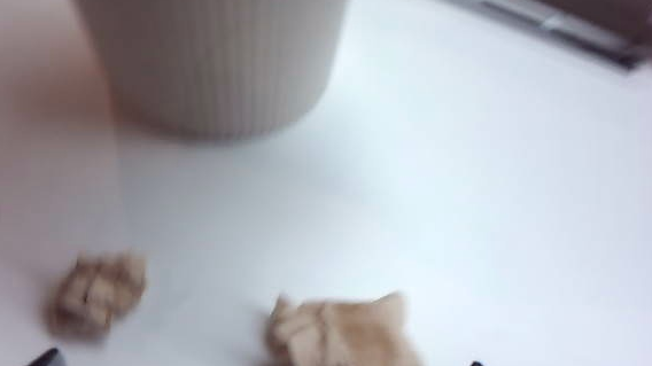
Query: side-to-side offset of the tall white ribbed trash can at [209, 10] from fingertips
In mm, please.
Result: Something like 52 millimeters to the left.
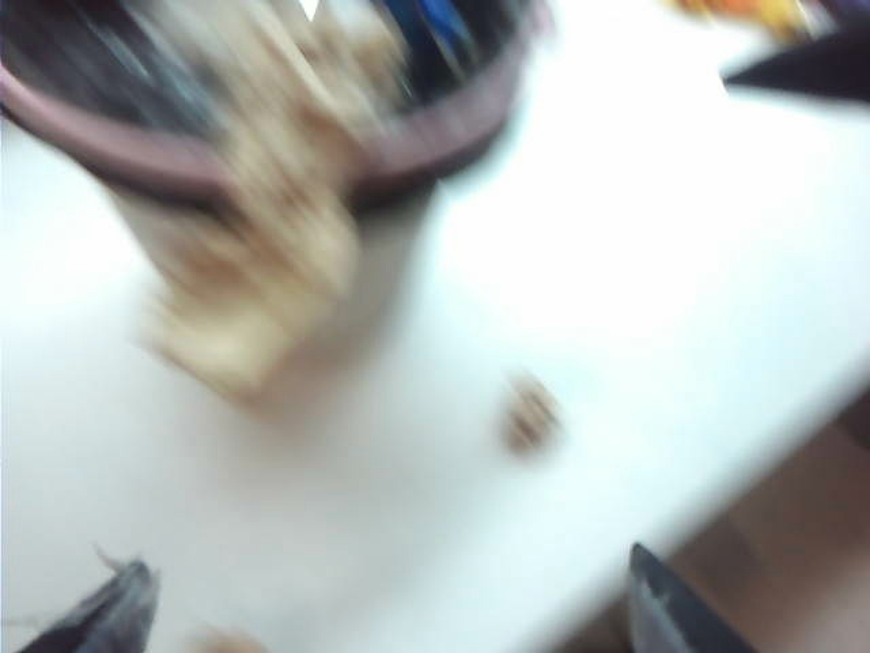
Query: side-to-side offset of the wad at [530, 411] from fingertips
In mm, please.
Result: Something like 70 millimeters to the right.
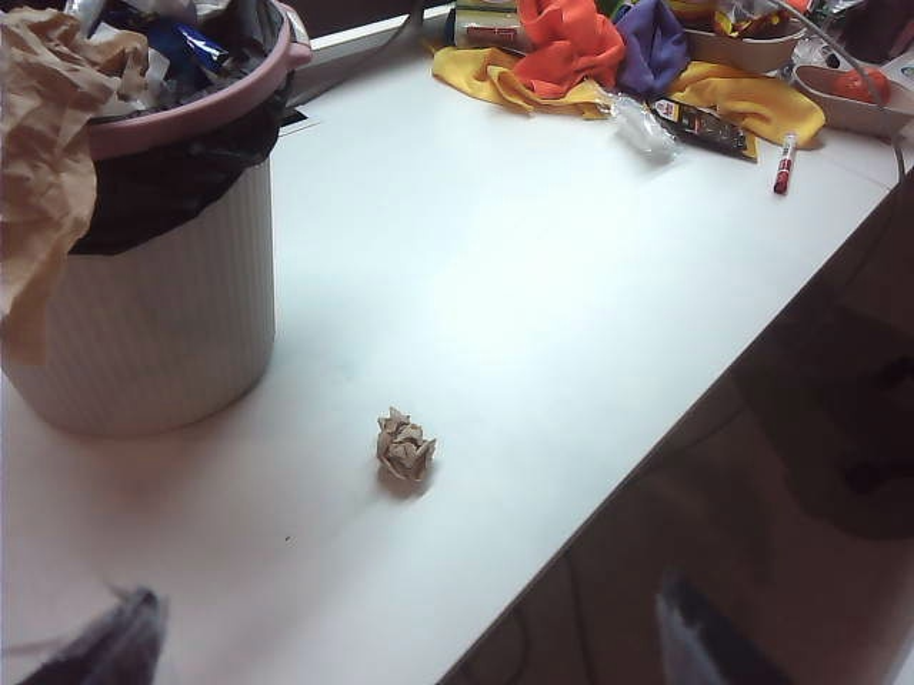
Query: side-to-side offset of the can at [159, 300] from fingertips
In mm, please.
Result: Something like 173 millimeters to the left.
